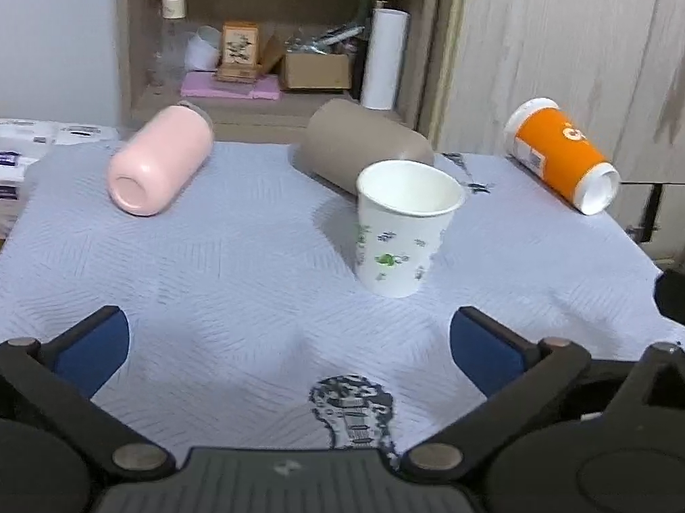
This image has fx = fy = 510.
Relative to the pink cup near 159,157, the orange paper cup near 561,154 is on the right in the image.
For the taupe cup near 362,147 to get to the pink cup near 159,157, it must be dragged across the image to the left.
